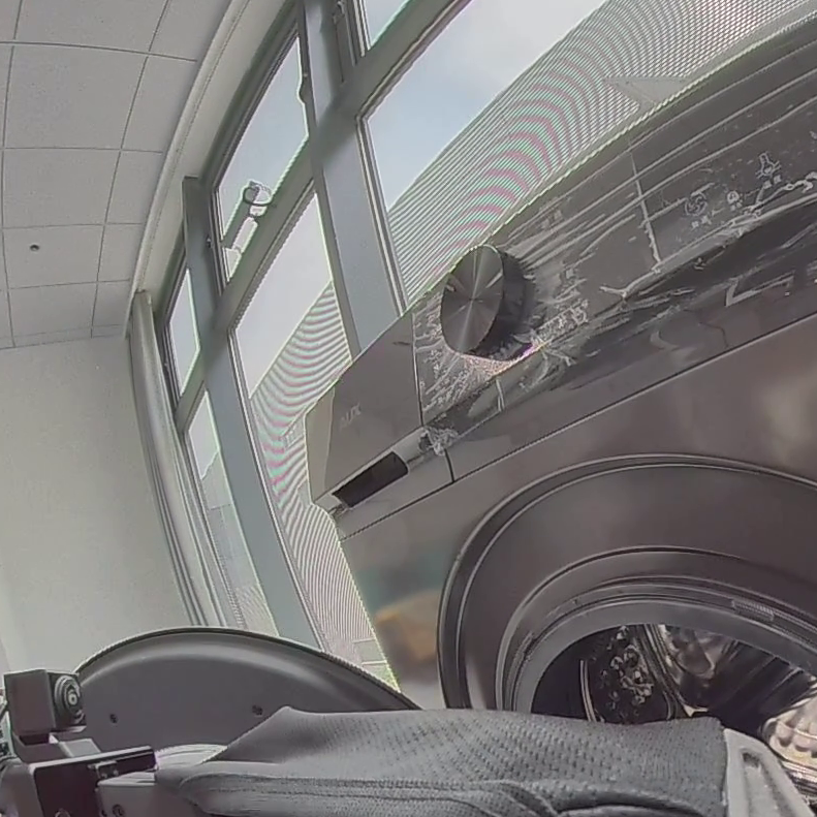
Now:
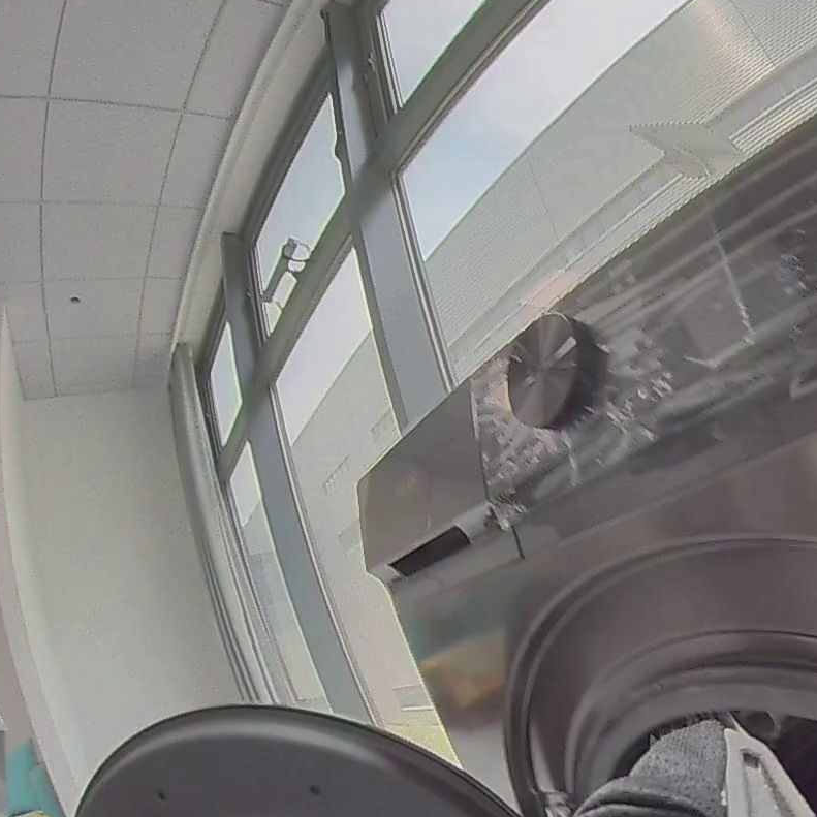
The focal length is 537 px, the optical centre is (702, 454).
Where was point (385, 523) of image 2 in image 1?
[329, 452]
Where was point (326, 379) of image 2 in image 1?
[287, 329]
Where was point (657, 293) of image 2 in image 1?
[580, 227]
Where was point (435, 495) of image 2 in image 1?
[375, 424]
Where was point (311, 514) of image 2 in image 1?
[269, 464]
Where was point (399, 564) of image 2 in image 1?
[341, 492]
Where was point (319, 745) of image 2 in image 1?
[261, 665]
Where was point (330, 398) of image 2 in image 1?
[290, 348]
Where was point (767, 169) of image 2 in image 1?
[687, 113]
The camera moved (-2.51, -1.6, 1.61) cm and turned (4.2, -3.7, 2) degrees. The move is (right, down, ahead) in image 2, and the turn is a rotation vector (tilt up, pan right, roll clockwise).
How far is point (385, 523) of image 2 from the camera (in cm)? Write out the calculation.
Same point in image 1: (329, 452)
Lens distortion: too large to triangulate
Estimated depth: about 39.1 cm
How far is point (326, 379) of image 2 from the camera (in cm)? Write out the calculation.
Same point in image 1: (287, 329)
Lens distortion: too large to triangulate
Estimated depth: about 185.6 cm
